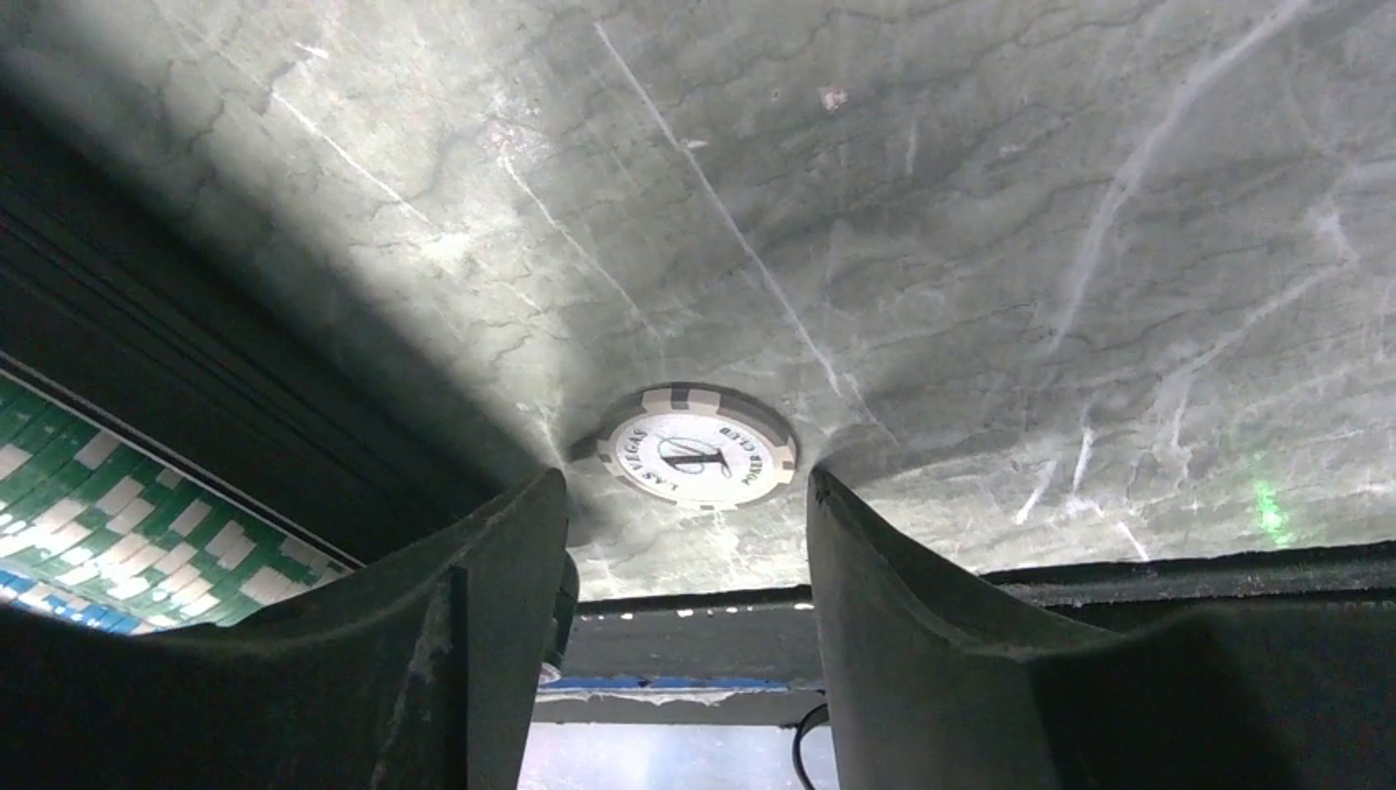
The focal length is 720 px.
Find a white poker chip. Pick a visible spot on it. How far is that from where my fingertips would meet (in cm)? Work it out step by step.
Where the fingertips would meet: at (683, 481), depth ≈ 14.9 cm
White poker chip: at (695, 445), depth ≈ 13.9 cm
Ahead = object depth − fingertip depth = 13.9 − 14.9 = -1.0 cm
Right of the fingertips ≈ 0.3 cm
Down from the fingertips ≈ -0.8 cm
Straight-line distance = √(ahead² + right² + down²) = √((-1.0)² + 0.3² + (-0.8)²) = 1.3 cm
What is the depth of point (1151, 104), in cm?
7.8
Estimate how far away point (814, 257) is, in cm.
10.2
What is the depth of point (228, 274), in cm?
12.0
